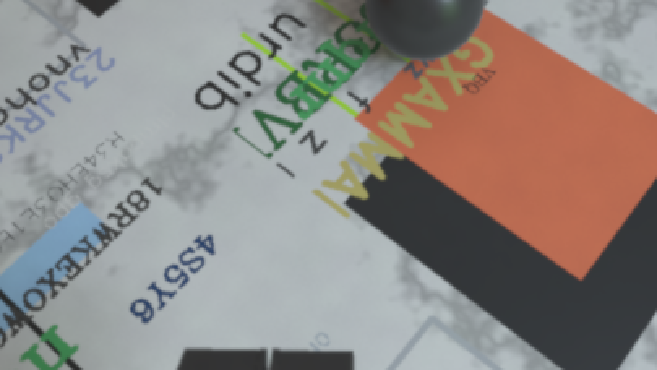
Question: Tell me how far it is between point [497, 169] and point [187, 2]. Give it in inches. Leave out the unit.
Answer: 5.5

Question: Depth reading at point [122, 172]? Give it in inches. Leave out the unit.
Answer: 10.0

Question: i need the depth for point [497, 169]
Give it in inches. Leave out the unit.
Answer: 9.8

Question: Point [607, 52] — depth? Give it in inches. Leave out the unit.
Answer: 10.6

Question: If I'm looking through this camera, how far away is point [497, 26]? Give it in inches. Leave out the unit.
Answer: 10.9

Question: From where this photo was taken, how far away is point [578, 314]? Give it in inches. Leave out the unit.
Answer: 8.9

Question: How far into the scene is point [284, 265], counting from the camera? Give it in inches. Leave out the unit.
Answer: 9.3

